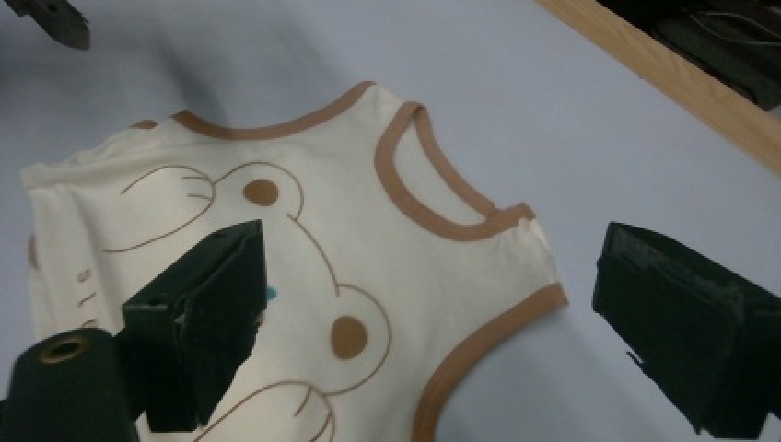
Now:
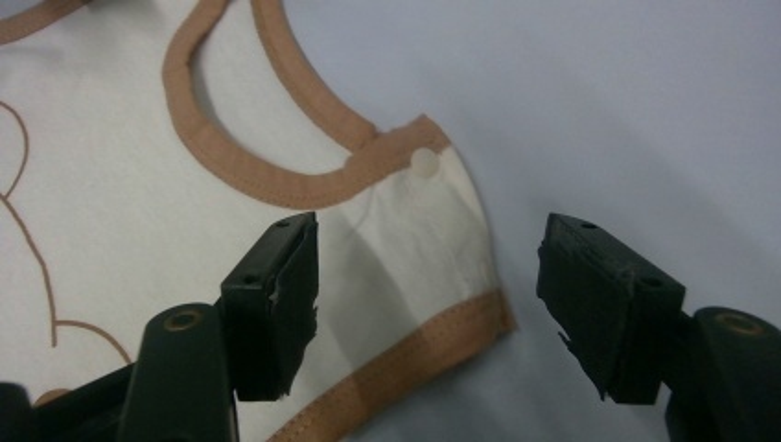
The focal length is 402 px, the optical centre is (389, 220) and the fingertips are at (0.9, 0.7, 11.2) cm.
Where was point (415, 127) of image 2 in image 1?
[520, 207]
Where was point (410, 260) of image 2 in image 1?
[522, 268]
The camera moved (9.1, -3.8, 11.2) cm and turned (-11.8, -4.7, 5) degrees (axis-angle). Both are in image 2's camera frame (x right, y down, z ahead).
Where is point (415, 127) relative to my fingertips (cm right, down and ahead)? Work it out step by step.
Same point in image 1: (520, 207)
Lens distortion: small
With the camera's turn undone = (520, 207) rotated by (11.8, 4.7, -5) degrees = (557, 107)
Disparity in x = 557 − 415 = 142 px
Pixels from centre = 557 − 389 = 168 px
Depth = (focal length × move right − pixels from centre × move ahead) ÷ disparity = (402 × 9.1 − 168 × 11.2) ÷ 142 = (3658.2 − 1881.6) ÷ 142 = 1776.6 ÷ 142 = 12.5 cm
Right of the camera = (x − centre x) × depth ÷ focal length = (415 − 389) × 12.5 ÷ 402 = 0.8 cm
Down from the camera = (y − centre y) × depth ÷ focal length = (127 − 220) × 12.5 ÷ 402 = -2.9 cm
Offset = (right, down, depth) − fingertips = (0.8, -2.9, 12.5) − (0.9, 0.7, 11.2) = (-0.1, -3.6, 1.3) cm
Between the fingers? no
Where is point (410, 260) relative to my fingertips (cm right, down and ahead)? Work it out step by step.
Same point in image 1: (522, 268)
Lens distortion: small
With the camera's turn undone = (522, 268) rotated by (11.8, 4.7, -5) degrees = (560, 172)
Disparity in x = 560 − 410 = 150 px
Pixels from centre = 560 − 389 = 171 px
Depth = (focal length × move right − pixels from centre × move ahead) ÷ disparity = (402 × 9.1 − 171 × 11.2) ÷ 150 = (3658.2 − 1915.2) ÷ 150 = 1743 ÷ 150 = 11.6 cm
Right of the camera = (x − centre x) × depth ÷ focal length = (410 − 389) × 11.6 ÷ 402 = 0.6 cm
Down from the camera = (y − centre y) × depth ÷ focal length = (260 − 220) × 11.6 ÷ 402 = 1.2 cm
Offset = (right, down, depth) − fingertips = (0.6, 1.2, 11.6) − (0.9, 0.7, 11.2) = (-0.3, 0.5, 0.4) cm
Between the fingers? yes
